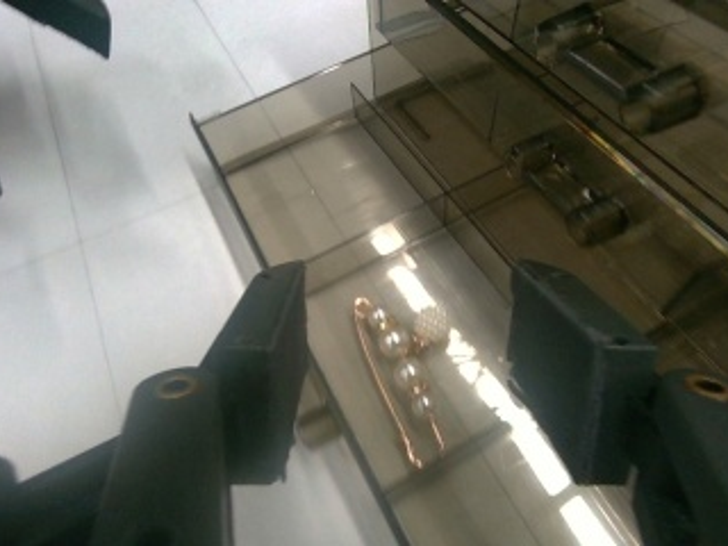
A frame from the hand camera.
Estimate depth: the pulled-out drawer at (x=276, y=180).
Roughly 204 millimetres from the viewpoint.
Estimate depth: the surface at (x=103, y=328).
Roughly 173 millimetres from the viewpoint.
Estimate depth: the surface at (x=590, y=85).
Roughly 97 millimetres from the viewpoint.
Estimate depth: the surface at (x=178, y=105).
Roughly 238 millimetres from the viewpoint.
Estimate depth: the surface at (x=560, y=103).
Roughly 117 millimetres from the viewpoint.
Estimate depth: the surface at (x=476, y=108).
Roughly 153 millimetres from the viewpoint.
